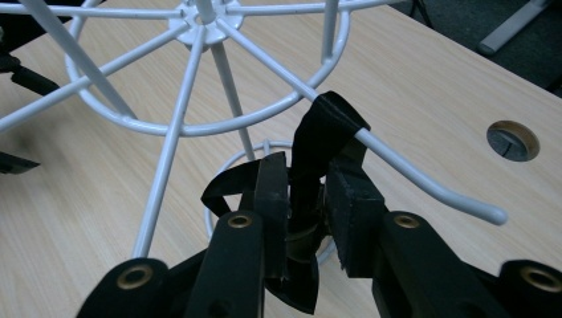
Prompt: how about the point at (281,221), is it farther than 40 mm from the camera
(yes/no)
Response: yes

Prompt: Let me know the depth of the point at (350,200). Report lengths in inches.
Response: That's 2.9 in.

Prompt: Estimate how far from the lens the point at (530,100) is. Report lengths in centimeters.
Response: It's about 31.4 cm away.

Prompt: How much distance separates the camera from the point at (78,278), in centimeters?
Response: Depth: 26.4 cm.

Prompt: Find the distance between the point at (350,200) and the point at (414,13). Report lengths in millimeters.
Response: About 1476 mm, straight-line.

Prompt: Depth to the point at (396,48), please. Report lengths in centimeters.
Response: It's 36.0 cm away.

